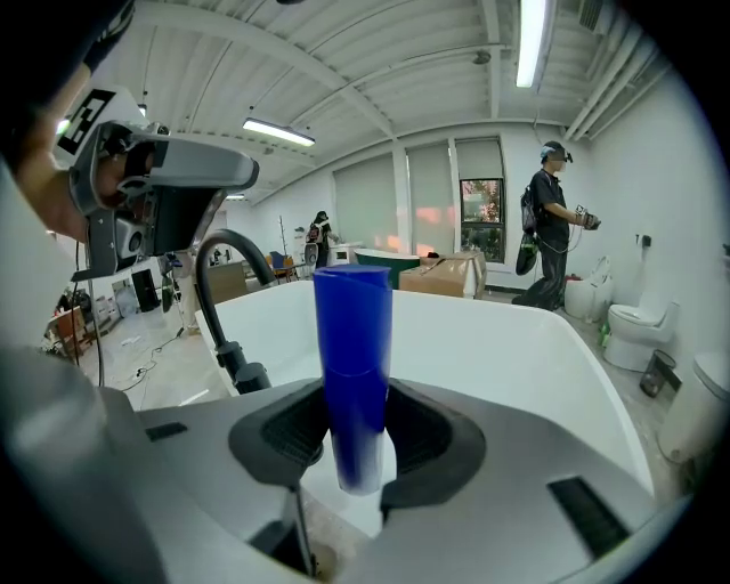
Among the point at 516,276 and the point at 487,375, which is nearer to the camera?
the point at 487,375

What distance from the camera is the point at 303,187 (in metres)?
3.896

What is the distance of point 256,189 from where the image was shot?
3824mm

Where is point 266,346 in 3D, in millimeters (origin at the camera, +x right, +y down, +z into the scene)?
(-571, 304, 928)

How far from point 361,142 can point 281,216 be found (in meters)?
2.974

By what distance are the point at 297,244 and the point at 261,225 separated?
2226 millimetres

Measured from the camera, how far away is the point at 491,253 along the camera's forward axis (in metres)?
2.476

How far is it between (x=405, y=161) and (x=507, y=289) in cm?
282.6

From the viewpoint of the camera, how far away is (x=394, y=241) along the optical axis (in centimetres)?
325.4

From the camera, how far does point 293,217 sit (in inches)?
172.32

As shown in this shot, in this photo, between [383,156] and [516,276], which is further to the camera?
[383,156]

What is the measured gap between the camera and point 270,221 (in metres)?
4.991

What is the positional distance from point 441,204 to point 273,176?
4194mm

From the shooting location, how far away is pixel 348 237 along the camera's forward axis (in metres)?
3.822

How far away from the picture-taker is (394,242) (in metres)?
3.262

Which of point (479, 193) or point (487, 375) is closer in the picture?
point (487, 375)

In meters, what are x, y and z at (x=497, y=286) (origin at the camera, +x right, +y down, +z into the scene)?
(2.243, -0.138, 2.414)
